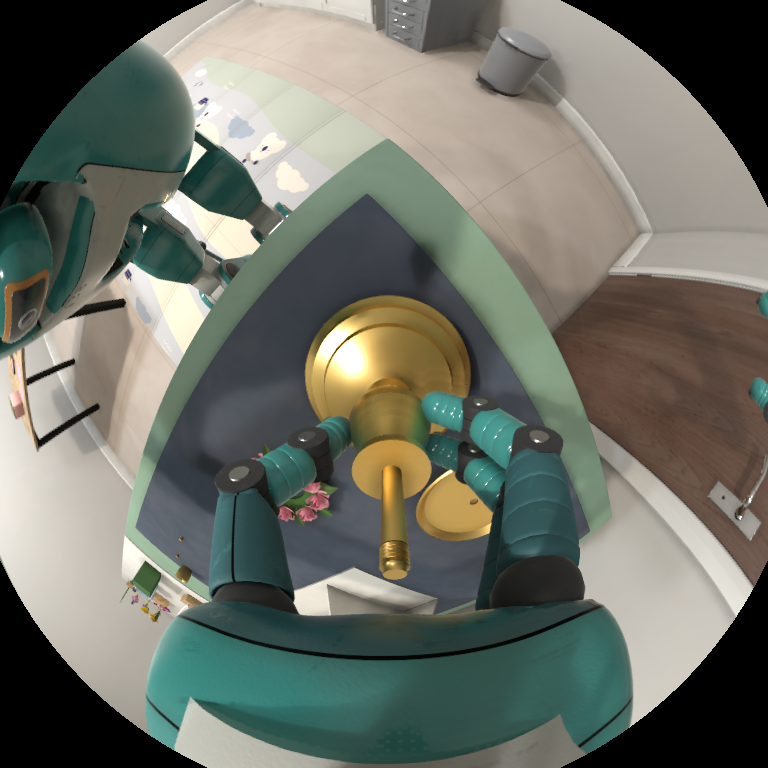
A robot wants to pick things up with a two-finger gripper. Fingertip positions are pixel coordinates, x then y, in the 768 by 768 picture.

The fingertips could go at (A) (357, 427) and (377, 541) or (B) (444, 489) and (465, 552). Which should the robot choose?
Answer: A

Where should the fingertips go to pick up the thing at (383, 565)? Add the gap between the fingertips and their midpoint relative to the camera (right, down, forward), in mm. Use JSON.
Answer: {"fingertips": [[347, 495], [438, 492]], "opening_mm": 31, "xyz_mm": [3, 37, 79]}

